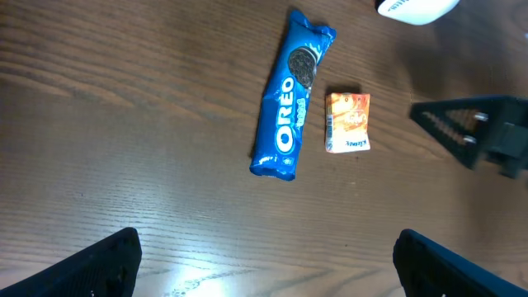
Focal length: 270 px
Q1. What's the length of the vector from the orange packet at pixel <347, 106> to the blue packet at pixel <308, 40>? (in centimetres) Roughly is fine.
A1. roughly 9 centimetres

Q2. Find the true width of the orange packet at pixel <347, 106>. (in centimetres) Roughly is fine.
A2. roughly 5 centimetres

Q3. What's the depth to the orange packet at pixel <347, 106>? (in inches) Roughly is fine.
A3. roughly 13 inches

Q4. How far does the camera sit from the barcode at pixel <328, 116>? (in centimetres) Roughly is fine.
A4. roughly 34 centimetres

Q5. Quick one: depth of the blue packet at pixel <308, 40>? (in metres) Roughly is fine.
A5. roughly 0.31 metres

